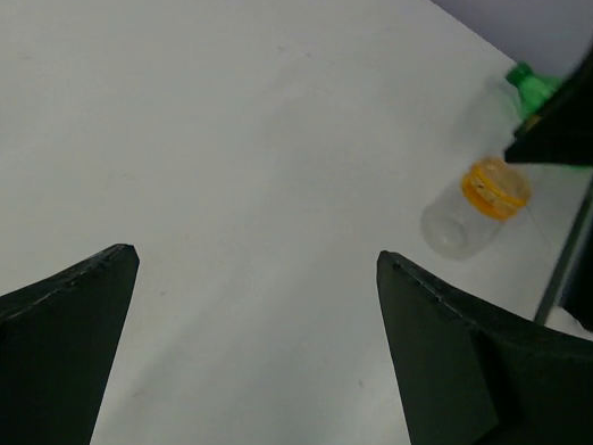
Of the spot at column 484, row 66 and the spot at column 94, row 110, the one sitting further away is the spot at column 484, row 66.
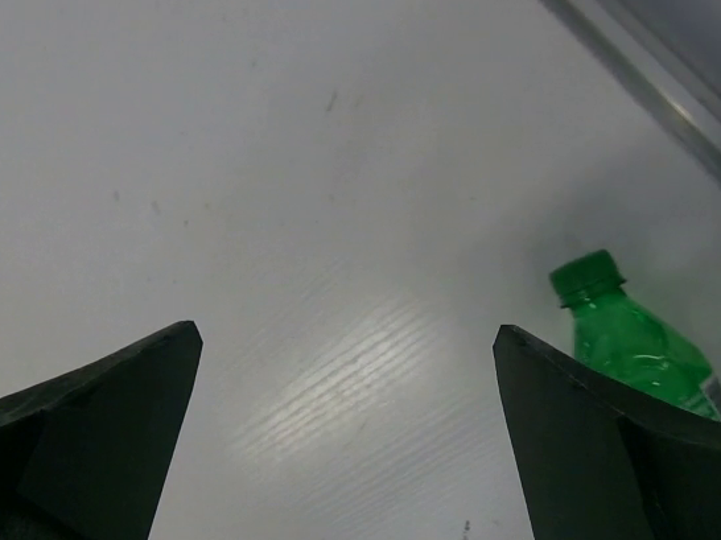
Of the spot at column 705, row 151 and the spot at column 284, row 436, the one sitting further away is the spot at column 284, row 436.
